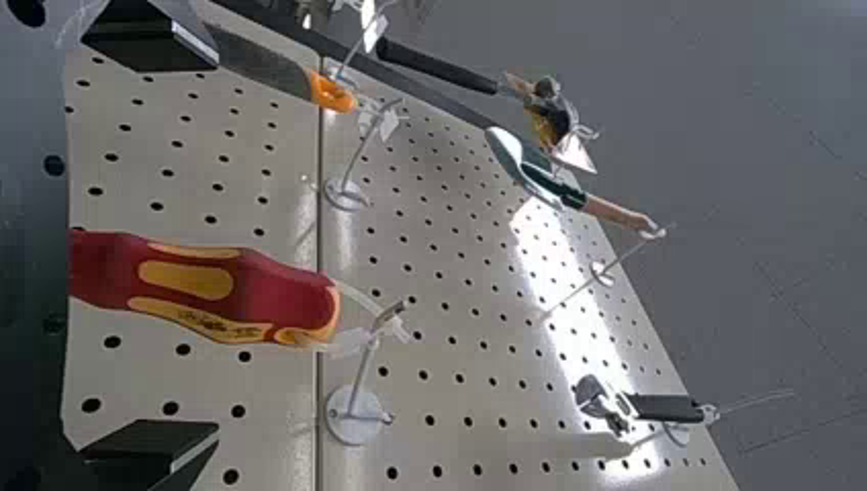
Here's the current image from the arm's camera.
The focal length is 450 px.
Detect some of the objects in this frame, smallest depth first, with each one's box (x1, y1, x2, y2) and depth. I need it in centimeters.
- metal pegboard hook: [325, 301, 407, 446]; 24.3 cm
- white metal pegboard: [63, 2, 319, 491]; 30.6 cm
- white metal pegboard: [321, 70, 736, 491]; 30.7 cm
- metal pegboard hook: [325, 98, 403, 213]; 35.3 cm
- metal pegboard hook: [591, 223, 677, 288]; 53.8 cm

